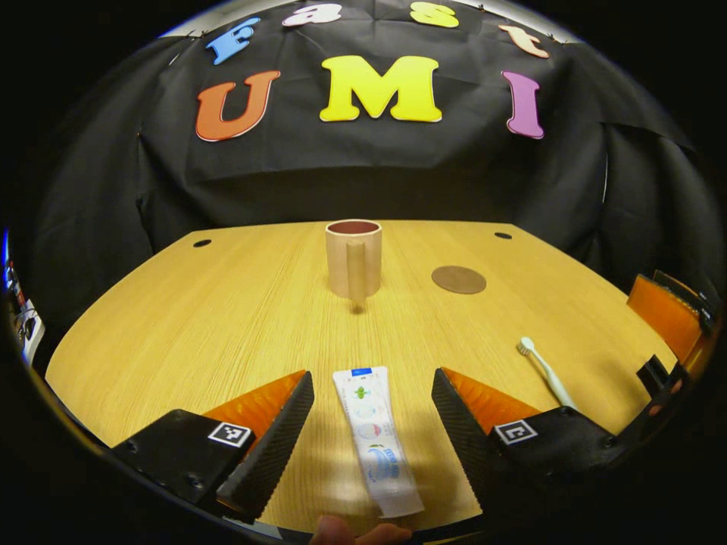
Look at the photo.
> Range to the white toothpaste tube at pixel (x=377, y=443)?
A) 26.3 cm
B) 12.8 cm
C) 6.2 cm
B
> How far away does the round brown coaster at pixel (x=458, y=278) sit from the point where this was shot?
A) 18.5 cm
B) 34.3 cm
B
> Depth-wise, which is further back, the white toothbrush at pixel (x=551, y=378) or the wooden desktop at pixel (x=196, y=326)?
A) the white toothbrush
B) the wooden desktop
B
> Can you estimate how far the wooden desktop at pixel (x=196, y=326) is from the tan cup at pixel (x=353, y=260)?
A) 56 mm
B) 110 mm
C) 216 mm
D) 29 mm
C
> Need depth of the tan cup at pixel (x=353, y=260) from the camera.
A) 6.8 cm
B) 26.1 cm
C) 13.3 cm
B
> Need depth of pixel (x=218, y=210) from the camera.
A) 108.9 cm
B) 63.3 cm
B
